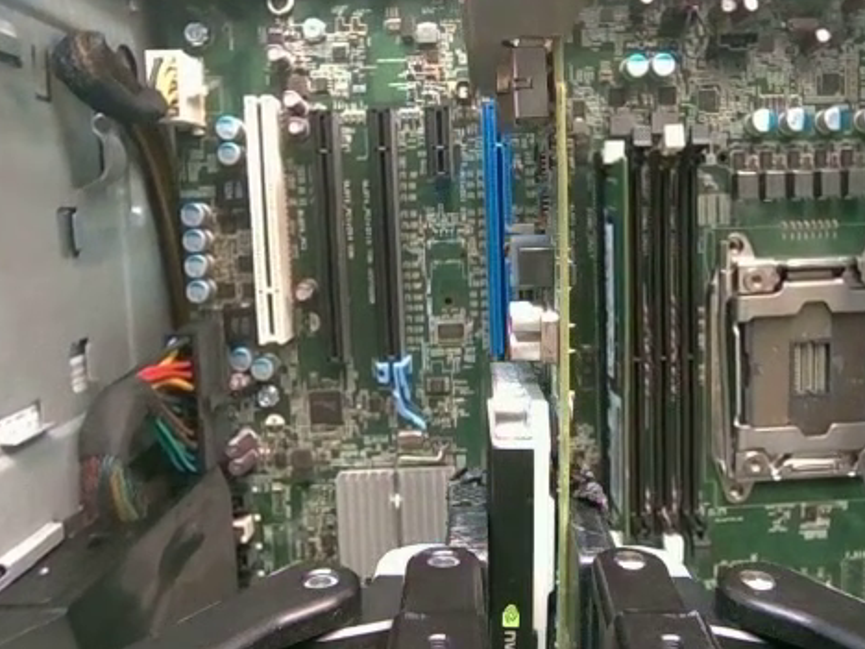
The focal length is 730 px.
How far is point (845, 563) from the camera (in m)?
0.28
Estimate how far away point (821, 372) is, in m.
0.27
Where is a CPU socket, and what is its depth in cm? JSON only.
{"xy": [808, 341], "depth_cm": 27.2}
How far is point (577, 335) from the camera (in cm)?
27.1
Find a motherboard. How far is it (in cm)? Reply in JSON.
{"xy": [791, 128], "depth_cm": 25.9}
